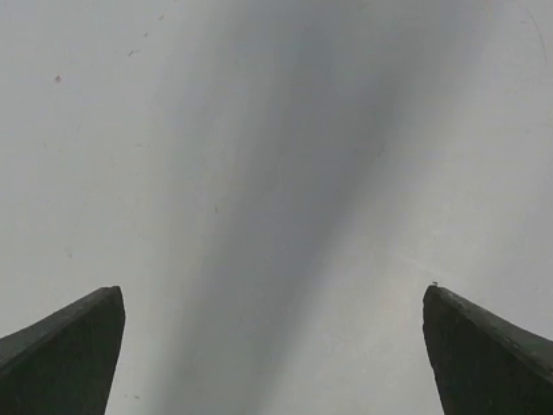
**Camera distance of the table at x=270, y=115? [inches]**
13.5 inches

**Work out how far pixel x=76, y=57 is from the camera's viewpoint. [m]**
0.363 metres

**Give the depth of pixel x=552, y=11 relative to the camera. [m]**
0.311 metres

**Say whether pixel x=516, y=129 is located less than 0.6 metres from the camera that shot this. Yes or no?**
Yes

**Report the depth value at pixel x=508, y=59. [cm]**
31.7 centimetres

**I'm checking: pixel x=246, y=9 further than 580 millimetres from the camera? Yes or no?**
No

